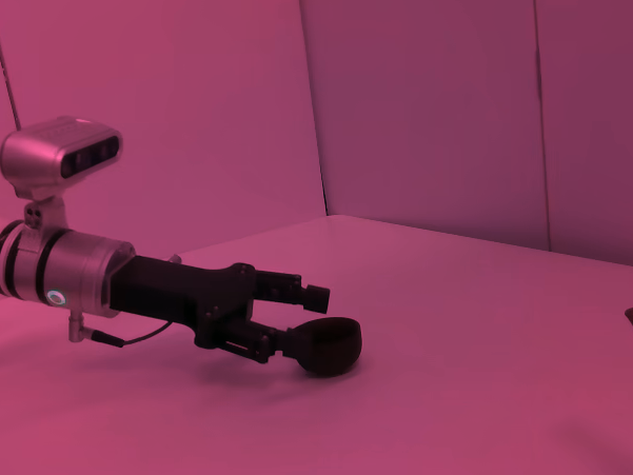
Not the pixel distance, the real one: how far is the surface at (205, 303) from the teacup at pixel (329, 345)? About 3.5 inches
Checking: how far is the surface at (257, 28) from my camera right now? About 35.6 inches
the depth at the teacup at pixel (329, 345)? About 17.2 inches
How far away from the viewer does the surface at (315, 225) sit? About 37.7 inches
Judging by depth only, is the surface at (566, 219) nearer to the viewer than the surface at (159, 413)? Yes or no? No
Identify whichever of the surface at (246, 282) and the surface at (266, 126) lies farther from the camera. The surface at (266, 126)
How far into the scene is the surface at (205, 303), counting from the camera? About 16.8 inches
